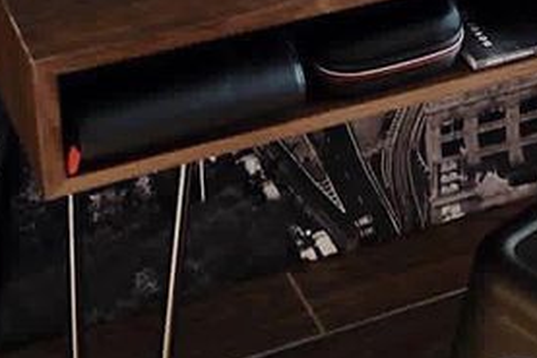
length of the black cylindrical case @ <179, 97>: 20 cm
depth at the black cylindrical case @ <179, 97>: 208 cm
